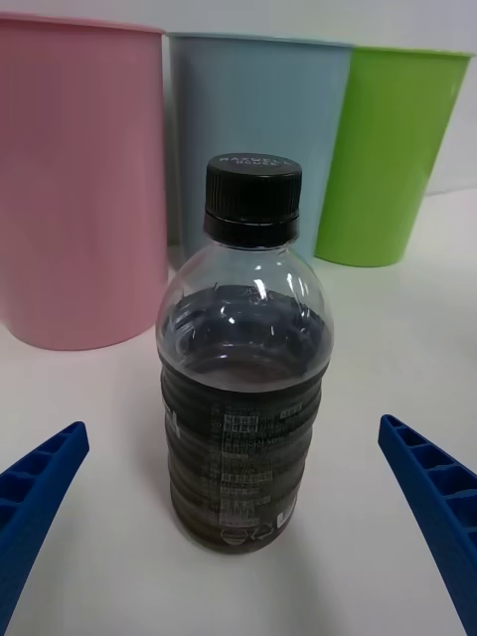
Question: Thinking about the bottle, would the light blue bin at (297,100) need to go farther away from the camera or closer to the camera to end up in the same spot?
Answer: closer

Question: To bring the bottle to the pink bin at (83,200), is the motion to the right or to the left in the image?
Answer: left

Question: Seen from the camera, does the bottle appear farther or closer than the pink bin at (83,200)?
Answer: closer

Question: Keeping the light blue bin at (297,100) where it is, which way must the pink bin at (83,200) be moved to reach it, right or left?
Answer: right

